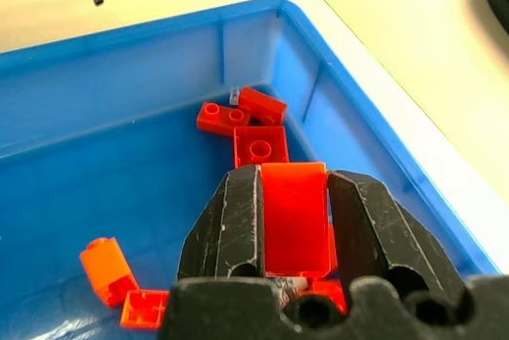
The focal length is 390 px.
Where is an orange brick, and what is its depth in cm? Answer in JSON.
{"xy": [294, 217], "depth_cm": 11.8}
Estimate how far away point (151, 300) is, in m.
0.17
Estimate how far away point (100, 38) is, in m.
0.20
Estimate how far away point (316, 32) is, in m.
0.21
